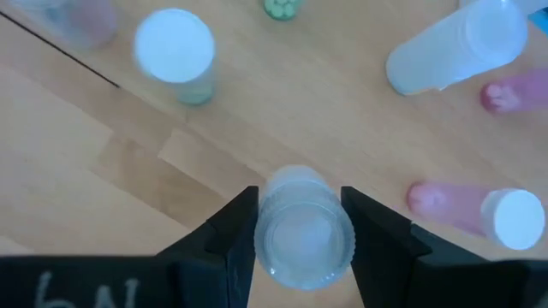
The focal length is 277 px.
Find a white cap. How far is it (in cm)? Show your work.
Location: (175, 47)
Edge pixels: (134, 45), (214, 45)
Apparent size = 214 - 134 = 80 px
Real size ≈ 2.7 cm
Depth = focal length · real size / apparent size = 277 · 2.7 / 80 = 9.3 cm
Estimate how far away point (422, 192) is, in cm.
17.1
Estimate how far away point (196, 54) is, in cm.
9.7
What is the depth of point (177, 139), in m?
0.295
